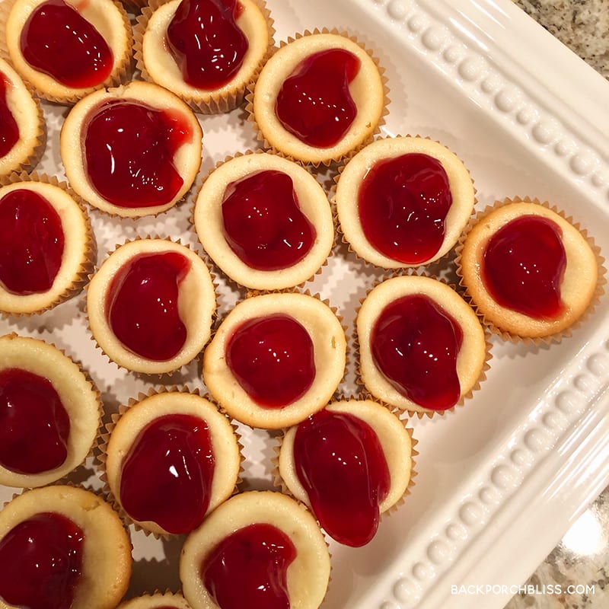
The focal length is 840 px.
Give me the range from the camera to the fluted paper liner at (106, 438).
A. 0.57 m
B. 0.30 m
B. 0.30 m
What's the as-the-crow-flies distance from the baked dessert cup at (363, 460) to the fluted paper liner at (106, 438)?
A. 0.06 m
B. 0.09 m
B. 0.09 m
For this image, determine the depth of the baked dessert cup at (363, 460).
A. 0.70 m
B. 0.44 m
C. 0.28 m
D. 0.18 m
C. 0.28 m
The surface at (132, 95) is how far from the camera?
A. 0.30 m
B. 0.43 m
A. 0.30 m
Estimate the distance between the camera and the surface at (393, 465).
A. 0.29 m
B. 0.19 m
A. 0.29 m
Estimate the camera's range to the surface at (199, 313).
A. 0.18 m
B. 0.29 m
B. 0.29 m
Where along the depth axis is the surface at (65, 439), counting from the camera?
A. 0.19 m
B. 0.29 m
C. 0.68 m
D. 0.44 m
B. 0.29 m
